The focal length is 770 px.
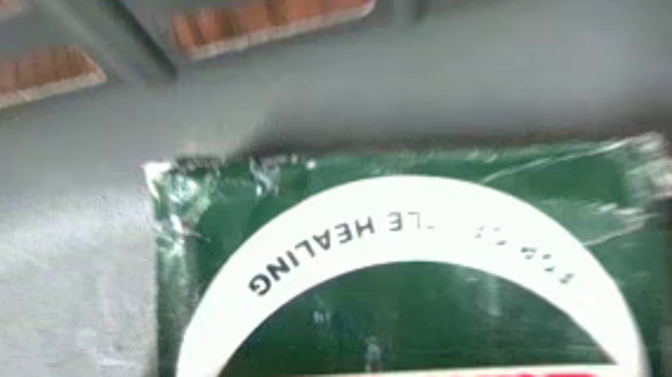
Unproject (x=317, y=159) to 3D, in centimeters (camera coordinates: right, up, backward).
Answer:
(-0.2, 0.4, -9.1)

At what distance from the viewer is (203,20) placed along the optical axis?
0.323 feet

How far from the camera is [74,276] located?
0.384ft

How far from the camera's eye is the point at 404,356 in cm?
8.8

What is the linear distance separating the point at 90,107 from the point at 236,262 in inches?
1.64

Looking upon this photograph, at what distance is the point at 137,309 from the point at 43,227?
1.9 cm

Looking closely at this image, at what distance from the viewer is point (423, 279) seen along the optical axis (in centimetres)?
8.9

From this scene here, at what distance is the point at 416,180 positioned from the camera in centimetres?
8.9

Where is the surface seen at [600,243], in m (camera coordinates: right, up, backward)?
(0.031, -0.006, -0.088)

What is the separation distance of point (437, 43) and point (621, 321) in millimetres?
49

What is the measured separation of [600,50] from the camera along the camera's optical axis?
0.372 ft

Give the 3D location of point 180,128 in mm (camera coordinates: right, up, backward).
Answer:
(-23, 9, -116)

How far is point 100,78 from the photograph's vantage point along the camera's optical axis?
102 mm

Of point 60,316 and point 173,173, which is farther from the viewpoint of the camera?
point 60,316

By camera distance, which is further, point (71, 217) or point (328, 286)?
point (71, 217)

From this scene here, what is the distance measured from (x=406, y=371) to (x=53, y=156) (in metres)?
0.06

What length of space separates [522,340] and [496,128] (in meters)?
0.04

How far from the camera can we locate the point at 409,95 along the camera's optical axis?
0.11 metres

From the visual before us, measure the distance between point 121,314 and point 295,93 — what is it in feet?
0.14

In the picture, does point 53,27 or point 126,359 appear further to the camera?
point 126,359

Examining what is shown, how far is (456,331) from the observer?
3.46 inches
